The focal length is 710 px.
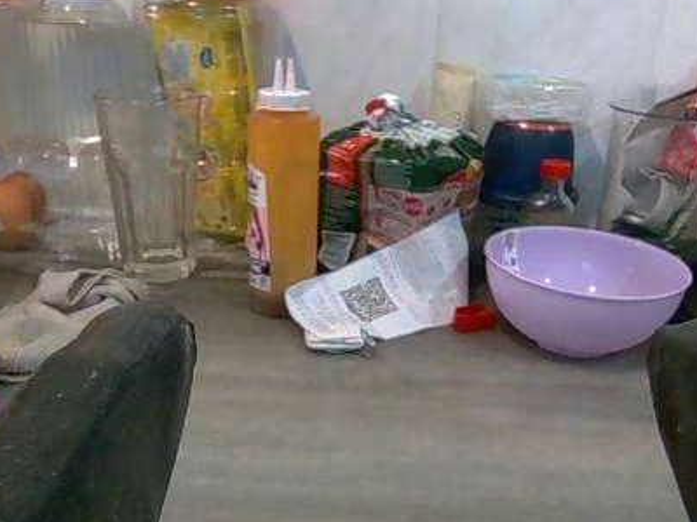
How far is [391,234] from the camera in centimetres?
55.5

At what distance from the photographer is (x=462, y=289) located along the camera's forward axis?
1.817ft

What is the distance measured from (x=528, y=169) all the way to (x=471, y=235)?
0.238 feet

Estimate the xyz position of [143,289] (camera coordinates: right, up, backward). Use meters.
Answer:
(-0.152, -0.021, -0.528)

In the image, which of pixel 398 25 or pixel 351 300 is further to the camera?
pixel 398 25

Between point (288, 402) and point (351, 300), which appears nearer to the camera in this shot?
point (288, 402)

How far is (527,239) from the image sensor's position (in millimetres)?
561

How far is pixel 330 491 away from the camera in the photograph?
1.167 feet

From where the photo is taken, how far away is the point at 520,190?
0.59 meters

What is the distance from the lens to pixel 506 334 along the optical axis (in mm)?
530

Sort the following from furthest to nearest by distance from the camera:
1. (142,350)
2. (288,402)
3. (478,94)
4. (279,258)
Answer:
(478,94) > (279,258) > (288,402) > (142,350)

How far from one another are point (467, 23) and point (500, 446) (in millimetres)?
402

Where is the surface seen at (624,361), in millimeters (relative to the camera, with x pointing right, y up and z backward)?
(195, -71, -498)

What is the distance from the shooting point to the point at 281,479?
36.3 centimetres

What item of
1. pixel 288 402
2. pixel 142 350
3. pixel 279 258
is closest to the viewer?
pixel 142 350

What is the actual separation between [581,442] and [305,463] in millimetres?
159

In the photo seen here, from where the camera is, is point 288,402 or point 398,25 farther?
point 398,25

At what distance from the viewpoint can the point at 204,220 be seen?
639 millimetres

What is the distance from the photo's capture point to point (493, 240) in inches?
21.18

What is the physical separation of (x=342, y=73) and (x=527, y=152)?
19.6 cm

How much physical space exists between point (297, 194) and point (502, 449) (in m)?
0.23

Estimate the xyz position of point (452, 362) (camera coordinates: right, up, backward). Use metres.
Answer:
(0.071, -0.070, -0.486)

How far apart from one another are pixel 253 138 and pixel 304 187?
4.9cm
